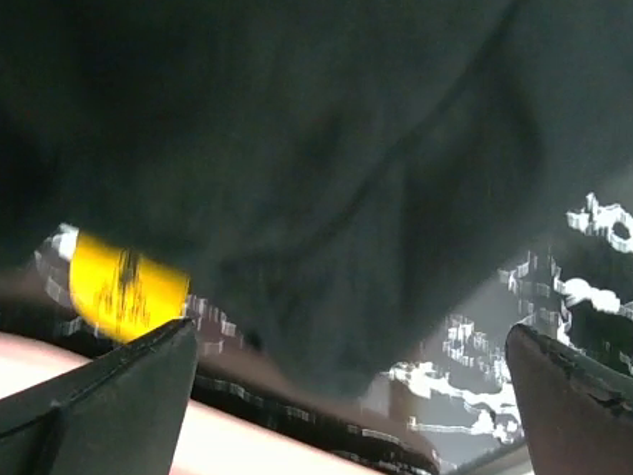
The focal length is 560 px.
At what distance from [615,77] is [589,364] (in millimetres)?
85

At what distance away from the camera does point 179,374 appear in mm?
136

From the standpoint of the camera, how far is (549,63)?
0.148 meters

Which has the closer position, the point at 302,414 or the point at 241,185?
the point at 241,185

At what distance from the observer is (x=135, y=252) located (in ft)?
0.721

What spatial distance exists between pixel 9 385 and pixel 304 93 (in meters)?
0.251

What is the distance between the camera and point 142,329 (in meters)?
0.224

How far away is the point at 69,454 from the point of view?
0.280ft

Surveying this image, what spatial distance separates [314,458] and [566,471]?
0.893 ft

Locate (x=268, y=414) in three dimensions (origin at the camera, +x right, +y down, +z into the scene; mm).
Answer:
(-31, 114, 357)

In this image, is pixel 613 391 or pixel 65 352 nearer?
pixel 613 391

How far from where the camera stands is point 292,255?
20.5 centimetres

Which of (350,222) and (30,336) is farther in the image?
(30,336)

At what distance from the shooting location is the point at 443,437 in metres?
0.349

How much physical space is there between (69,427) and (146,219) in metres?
0.132

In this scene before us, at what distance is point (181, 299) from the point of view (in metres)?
0.224

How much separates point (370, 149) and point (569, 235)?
92 mm

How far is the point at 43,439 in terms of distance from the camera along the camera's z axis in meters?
0.079

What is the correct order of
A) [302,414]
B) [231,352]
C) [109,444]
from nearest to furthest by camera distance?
[109,444], [231,352], [302,414]

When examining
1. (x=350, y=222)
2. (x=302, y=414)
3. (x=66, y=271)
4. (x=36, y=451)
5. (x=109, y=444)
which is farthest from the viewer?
(x=302, y=414)

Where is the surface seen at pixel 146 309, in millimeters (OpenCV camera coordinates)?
(-66, 29, 223)

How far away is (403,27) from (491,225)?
7.0 centimetres

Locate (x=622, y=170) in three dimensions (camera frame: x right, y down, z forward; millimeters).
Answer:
(100, -22, 175)
